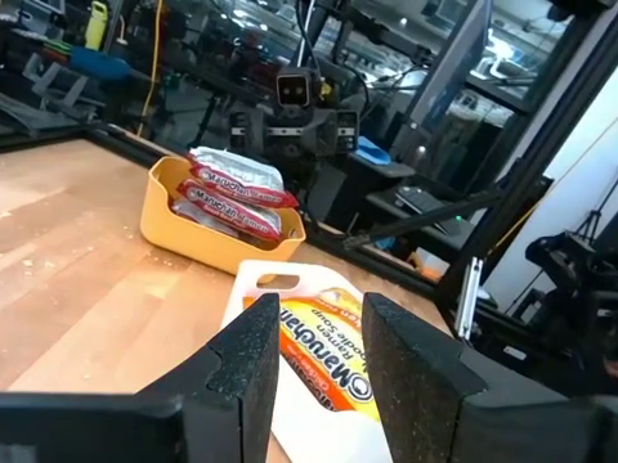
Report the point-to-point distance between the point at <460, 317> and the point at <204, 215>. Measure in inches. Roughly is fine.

I get 19in.

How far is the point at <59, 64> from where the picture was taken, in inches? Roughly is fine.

It's about 73in away.

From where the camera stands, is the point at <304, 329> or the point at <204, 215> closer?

The closer one is the point at <304, 329>.

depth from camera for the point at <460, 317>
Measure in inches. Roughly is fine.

29in.

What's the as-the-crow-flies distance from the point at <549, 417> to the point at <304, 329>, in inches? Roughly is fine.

That's roughly 12in.

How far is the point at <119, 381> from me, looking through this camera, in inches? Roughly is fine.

I'd estimate 12in.

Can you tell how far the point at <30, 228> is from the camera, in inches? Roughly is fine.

16in or so.

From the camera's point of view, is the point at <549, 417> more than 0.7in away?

Yes

